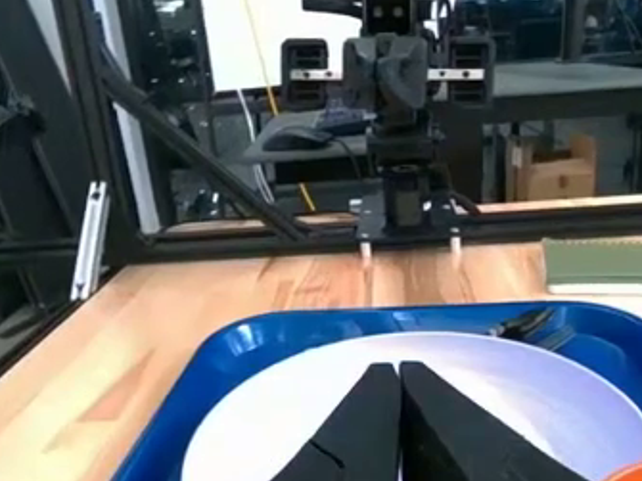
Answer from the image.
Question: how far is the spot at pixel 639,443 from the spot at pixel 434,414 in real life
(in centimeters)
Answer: Roughly 30 cm in a straight line.

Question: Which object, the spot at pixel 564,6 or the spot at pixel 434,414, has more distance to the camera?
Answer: The spot at pixel 564,6 is deeper.

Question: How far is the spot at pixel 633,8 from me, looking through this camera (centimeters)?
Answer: 323 cm, roughly.

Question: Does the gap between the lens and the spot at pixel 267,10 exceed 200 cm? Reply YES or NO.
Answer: YES

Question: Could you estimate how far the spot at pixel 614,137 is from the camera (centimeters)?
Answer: Estimated at 318 cm.

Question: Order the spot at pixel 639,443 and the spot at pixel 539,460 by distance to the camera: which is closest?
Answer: The spot at pixel 539,460 is in front.

